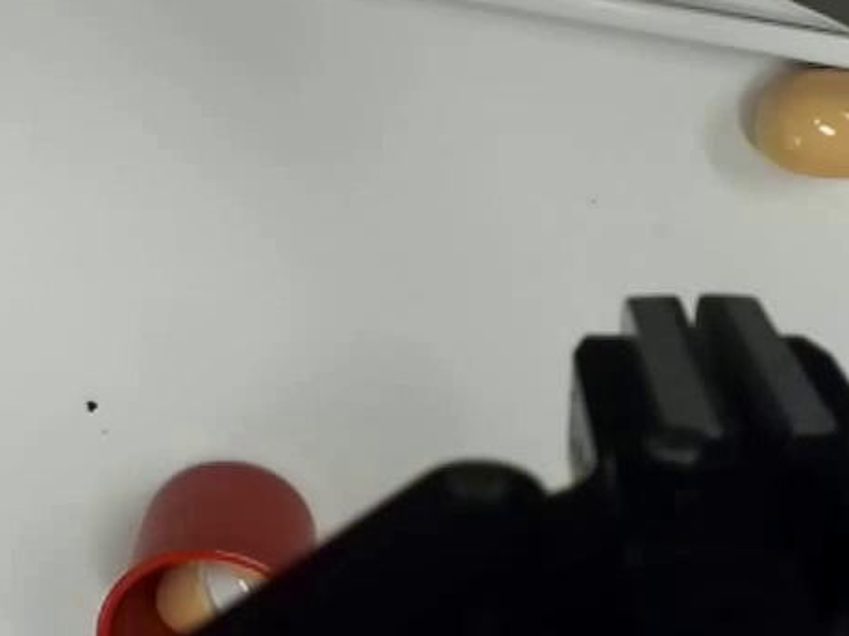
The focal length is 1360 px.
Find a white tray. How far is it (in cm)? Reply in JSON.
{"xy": [237, 185], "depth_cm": 59.5}
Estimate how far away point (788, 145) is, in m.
0.556
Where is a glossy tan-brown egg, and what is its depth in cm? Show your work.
Pixel: (836, 115)
Edge pixels: (834, 69), (834, 178)
Size in pixels = 178 - 69 = 109 px
Real size ≈ 4.5 cm
Depth = focal length * real size / size in pixels = 1360 * 4.5 / 109 = 56.1 cm
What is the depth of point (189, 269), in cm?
61.0
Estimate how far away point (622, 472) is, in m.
0.126
